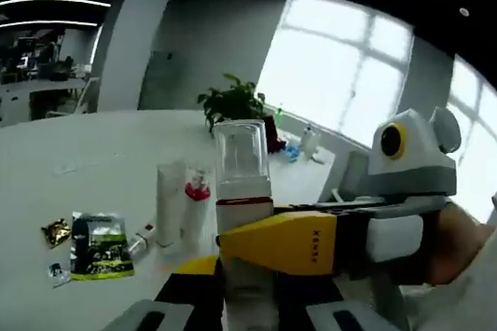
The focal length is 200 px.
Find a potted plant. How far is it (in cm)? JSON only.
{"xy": [237, 102], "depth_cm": 97.2}
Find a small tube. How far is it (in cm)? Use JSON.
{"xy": [141, 241], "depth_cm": 29.2}
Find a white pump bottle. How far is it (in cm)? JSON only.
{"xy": [243, 213], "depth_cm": 9.1}
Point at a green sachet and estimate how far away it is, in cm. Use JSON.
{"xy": [98, 243], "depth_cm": 26.4}
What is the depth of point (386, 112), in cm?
184.7
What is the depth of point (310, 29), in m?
2.036
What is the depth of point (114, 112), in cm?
95.8
